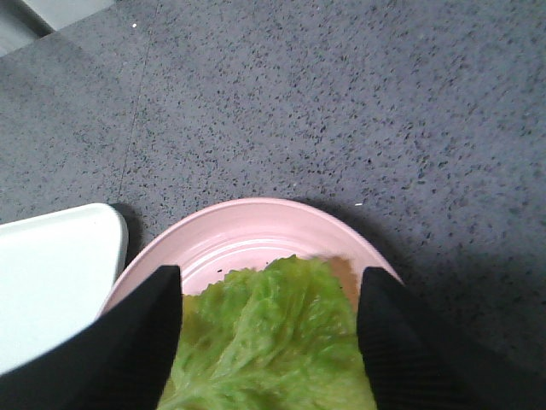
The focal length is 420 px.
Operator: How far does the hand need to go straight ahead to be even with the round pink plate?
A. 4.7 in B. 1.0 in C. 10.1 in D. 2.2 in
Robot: A
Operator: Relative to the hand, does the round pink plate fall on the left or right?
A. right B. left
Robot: B
